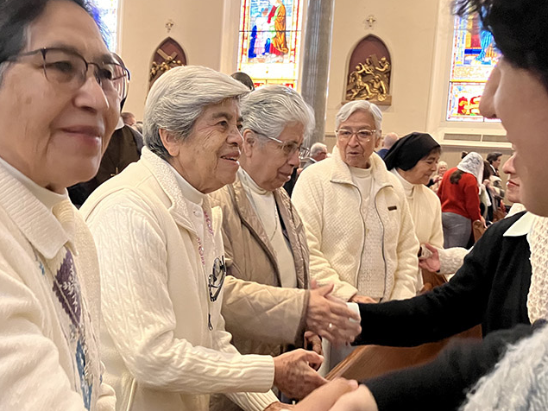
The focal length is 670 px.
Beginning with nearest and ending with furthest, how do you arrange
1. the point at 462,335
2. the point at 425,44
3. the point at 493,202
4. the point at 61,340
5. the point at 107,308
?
1. the point at 61,340
2. the point at 107,308
3. the point at 462,335
4. the point at 493,202
5. the point at 425,44

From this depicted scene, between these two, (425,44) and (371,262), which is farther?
(425,44)

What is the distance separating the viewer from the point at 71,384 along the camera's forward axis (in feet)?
3.67

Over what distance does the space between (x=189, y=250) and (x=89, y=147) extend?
2.73ft

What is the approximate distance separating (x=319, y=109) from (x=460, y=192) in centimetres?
508

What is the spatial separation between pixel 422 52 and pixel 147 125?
11587 mm

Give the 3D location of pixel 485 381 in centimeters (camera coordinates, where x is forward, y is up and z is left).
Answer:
(75, -20, -24)

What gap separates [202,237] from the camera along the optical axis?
6.99 feet

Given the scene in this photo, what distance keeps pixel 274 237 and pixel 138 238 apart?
1189mm

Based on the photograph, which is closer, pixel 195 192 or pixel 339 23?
pixel 195 192

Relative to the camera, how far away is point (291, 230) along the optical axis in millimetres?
2993

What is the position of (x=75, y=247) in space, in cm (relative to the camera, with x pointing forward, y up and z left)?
(133, -8, 40)

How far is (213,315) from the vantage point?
2130mm

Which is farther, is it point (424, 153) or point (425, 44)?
point (425, 44)

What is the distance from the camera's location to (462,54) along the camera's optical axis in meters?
13.0

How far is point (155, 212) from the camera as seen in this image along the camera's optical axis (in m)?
1.91

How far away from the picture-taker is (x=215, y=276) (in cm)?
218

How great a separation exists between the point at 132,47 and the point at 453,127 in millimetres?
6952

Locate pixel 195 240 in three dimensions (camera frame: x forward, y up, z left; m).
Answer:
(2.06, -0.11, 0.24)

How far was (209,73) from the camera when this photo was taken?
230cm

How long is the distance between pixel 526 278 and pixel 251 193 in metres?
1.29

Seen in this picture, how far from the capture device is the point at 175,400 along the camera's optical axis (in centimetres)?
192

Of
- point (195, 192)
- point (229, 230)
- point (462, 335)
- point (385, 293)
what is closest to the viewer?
point (195, 192)
